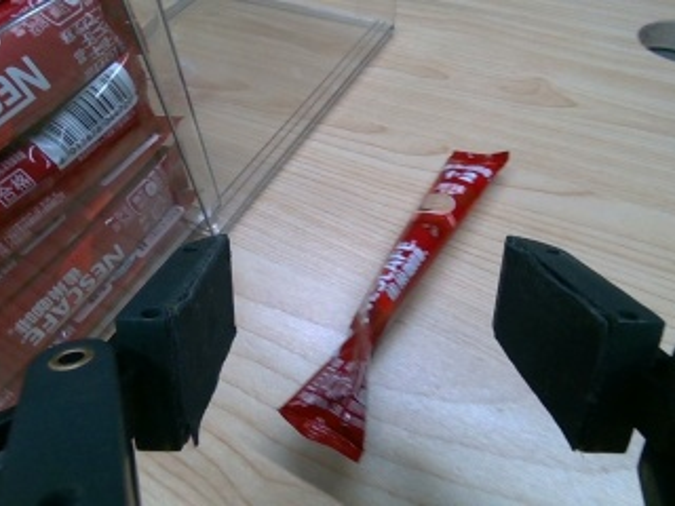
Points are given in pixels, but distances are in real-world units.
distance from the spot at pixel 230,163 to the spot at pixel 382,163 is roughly 70 mm
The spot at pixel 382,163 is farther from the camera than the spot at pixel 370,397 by 65 mm.
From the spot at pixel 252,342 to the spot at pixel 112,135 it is 80 mm.
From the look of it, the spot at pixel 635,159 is 210 mm from the camera.
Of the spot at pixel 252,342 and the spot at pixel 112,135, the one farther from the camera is the spot at pixel 252,342.
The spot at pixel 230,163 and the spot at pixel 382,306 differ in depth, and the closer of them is the spot at pixel 382,306.
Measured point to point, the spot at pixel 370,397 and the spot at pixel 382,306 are 30 mm apart.
